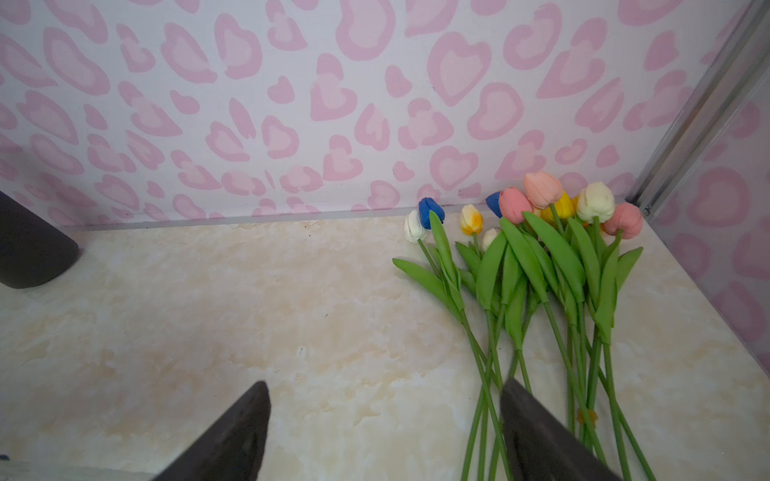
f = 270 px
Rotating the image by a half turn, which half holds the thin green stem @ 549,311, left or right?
left
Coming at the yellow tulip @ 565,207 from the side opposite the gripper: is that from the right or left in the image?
right
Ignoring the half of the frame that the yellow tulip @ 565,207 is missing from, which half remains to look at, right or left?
right
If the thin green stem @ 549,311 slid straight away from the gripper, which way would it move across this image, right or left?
right
